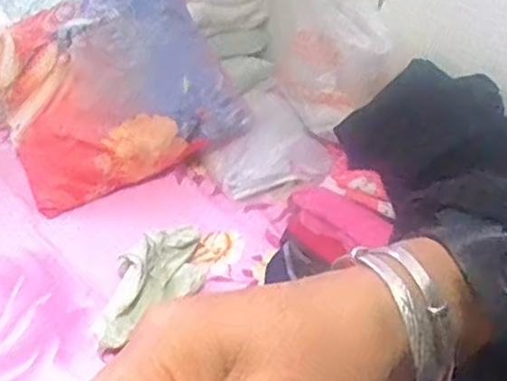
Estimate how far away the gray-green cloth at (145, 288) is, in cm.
98.3
